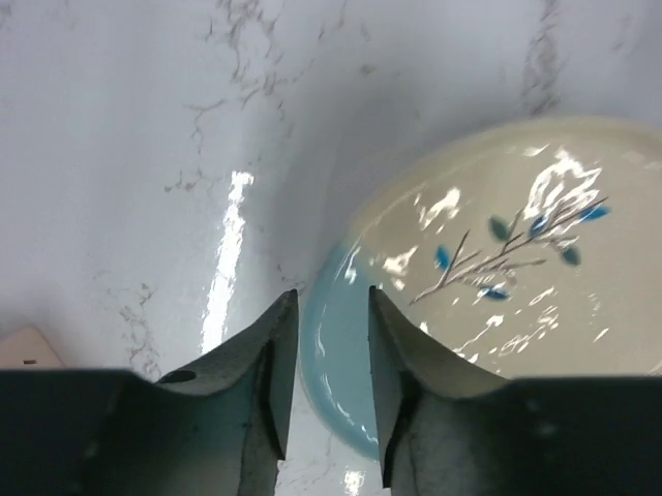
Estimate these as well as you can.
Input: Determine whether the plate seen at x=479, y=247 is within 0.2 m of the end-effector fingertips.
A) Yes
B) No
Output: A)
